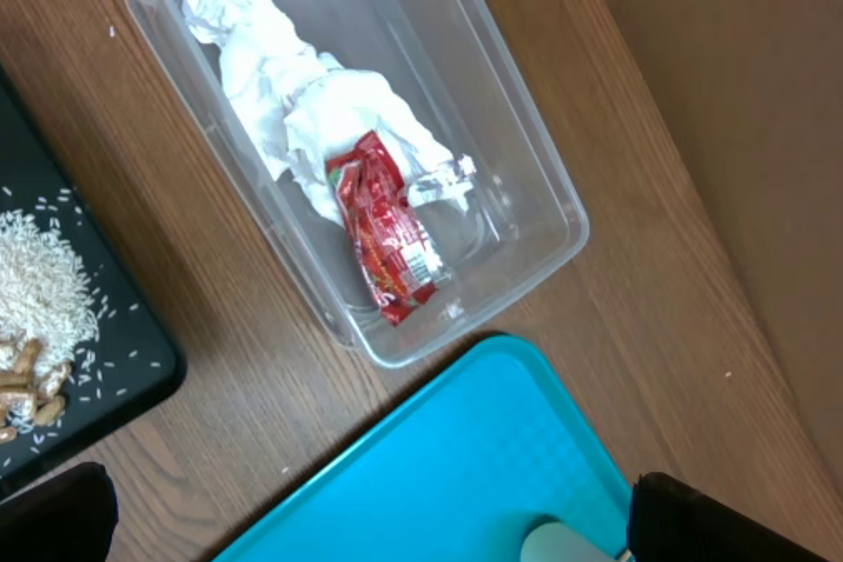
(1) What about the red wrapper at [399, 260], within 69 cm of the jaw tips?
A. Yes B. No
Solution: A
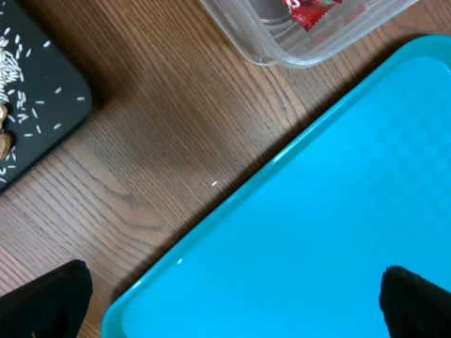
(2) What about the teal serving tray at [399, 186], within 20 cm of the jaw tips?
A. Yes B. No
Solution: B
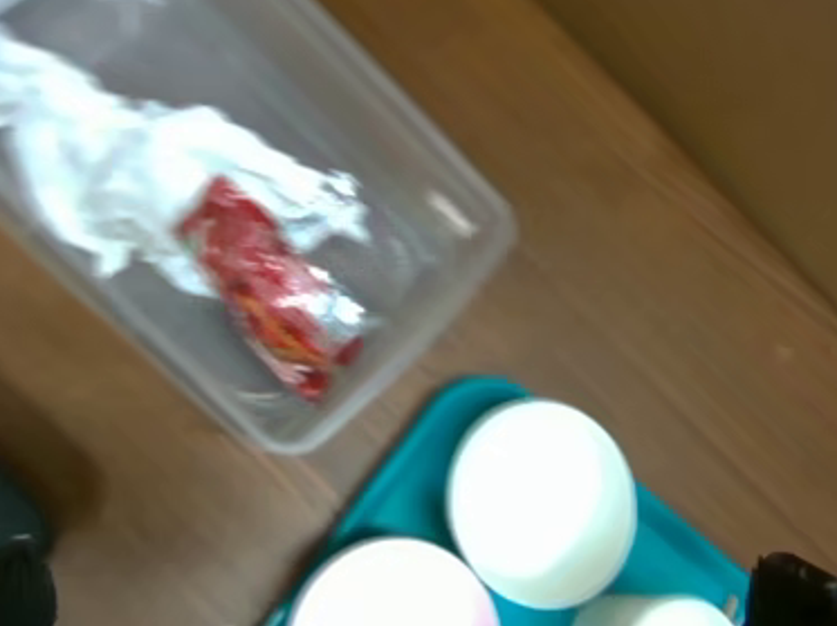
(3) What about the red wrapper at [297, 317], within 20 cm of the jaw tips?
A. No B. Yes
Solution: A
